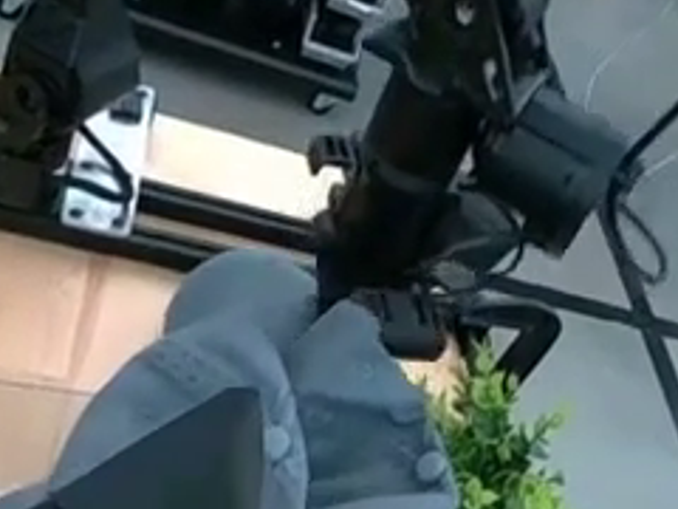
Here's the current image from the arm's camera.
Query: Which is the far one, point [597, 193] or point [665, 436]? Tell me briefly.
Result: Probably point [665, 436].
Query: How far is it from point [145, 123] over to point [69, 49]? I need it in cm. Tell me briefly.
Result: It's about 20.6 cm.
Query: Between point [597, 193] and point [538, 275], what's the distance? I need it in cm. Tell me briefly.
Result: 198.9 cm
Query: Please verify whether the lens is less than 30 cm from point [145, 123]. (yes/no)
Result: no
Query: Of point [543, 156] and point [69, 49], which lies nearer to the camera? Tell me briefly.
Result: Point [543, 156] is nearer.
Query: What's the depth to point [518, 114]? I need it in cm. Tell me briefly.
Result: About 45.0 cm from the camera.
Query: If I'm looking through this camera, how far away is point [538, 275]? I need it in cm. Tell me briefly.
Result: Estimated at 240.0 cm.
